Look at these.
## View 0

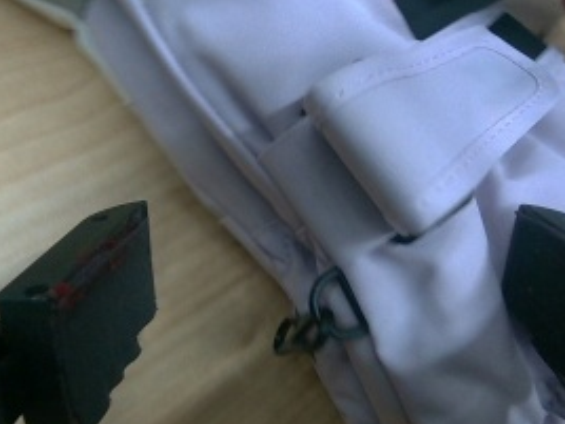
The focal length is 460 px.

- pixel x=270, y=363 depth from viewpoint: 0.117 m
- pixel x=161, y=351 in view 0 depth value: 0.111 m
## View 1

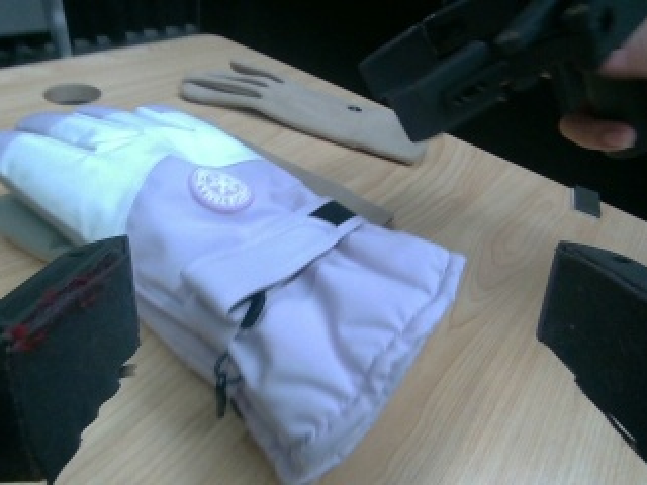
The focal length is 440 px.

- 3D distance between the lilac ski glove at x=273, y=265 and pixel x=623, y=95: 0.173 m
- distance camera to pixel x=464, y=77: 0.168 m
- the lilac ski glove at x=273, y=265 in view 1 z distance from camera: 0.166 m
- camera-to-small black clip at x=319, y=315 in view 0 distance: 0.088 m
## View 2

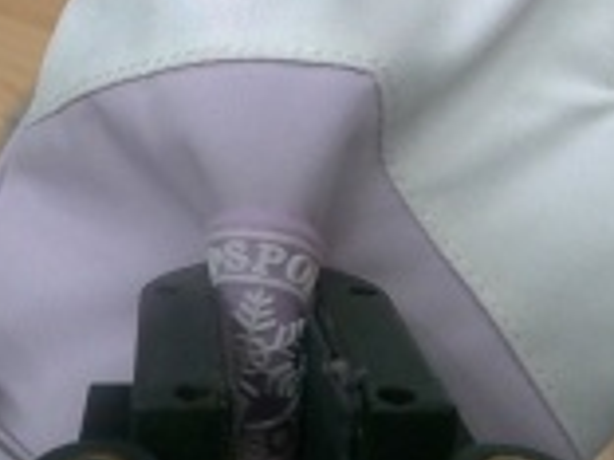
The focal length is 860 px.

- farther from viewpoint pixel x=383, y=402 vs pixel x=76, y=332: pixel x=76, y=332
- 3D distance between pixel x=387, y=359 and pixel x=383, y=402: 0.006 m
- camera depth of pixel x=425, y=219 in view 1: 0.336 m
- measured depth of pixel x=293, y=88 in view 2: 0.090 m
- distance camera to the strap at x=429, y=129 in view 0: 0.083 m
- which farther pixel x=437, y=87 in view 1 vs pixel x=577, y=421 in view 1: pixel x=577, y=421 in view 1
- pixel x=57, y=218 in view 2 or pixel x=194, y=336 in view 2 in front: pixel x=194, y=336 in view 2
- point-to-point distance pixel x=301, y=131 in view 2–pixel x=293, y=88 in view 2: 0.004 m
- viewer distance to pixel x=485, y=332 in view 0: 0.084 m
